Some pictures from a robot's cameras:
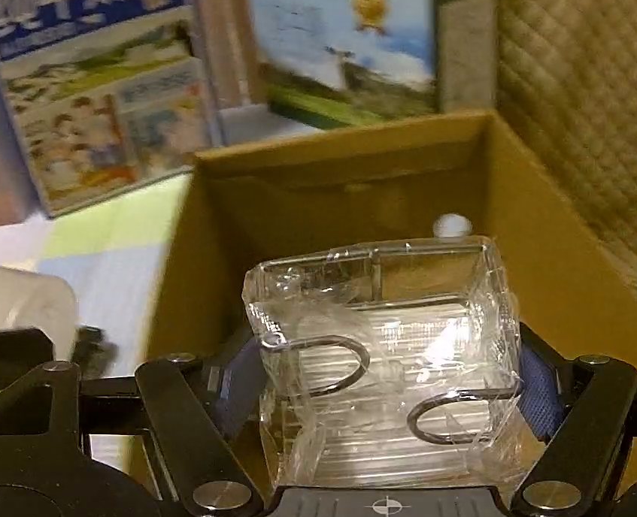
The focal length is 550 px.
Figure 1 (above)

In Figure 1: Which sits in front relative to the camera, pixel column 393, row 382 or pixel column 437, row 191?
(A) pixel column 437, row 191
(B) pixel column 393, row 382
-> (B)
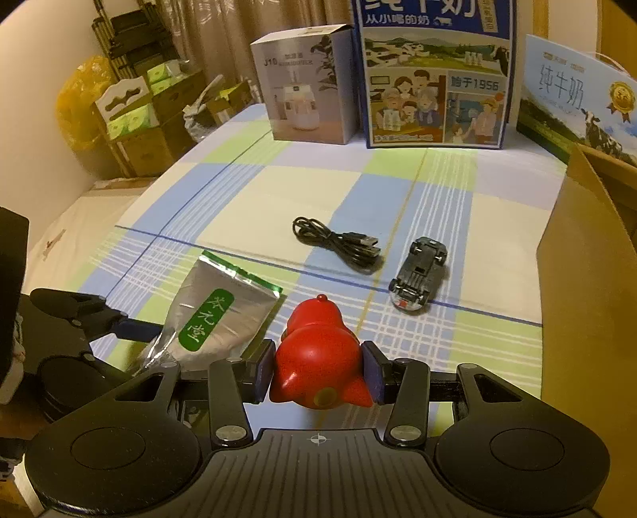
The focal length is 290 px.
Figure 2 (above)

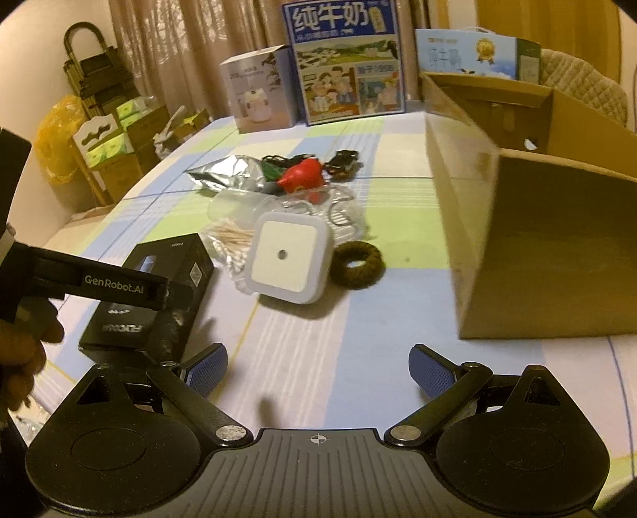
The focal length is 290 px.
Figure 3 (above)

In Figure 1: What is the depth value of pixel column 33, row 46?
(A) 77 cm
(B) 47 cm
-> (B)
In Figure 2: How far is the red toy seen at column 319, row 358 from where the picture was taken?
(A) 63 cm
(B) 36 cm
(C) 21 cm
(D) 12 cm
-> (D)
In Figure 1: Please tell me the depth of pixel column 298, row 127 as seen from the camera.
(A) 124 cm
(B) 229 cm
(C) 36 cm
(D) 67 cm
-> (D)
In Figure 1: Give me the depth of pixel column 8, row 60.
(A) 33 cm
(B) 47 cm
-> (B)
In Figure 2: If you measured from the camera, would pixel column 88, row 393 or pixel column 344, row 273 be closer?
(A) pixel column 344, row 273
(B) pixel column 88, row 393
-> (B)
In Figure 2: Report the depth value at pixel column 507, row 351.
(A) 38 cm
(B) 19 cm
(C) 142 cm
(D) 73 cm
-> (B)
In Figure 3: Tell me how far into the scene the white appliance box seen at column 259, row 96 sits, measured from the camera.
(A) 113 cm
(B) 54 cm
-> (B)
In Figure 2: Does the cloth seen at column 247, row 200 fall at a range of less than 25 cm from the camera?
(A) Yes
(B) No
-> (B)
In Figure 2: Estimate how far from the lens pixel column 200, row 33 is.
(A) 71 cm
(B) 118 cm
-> (B)
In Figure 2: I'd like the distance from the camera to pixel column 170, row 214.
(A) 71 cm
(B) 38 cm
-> (B)
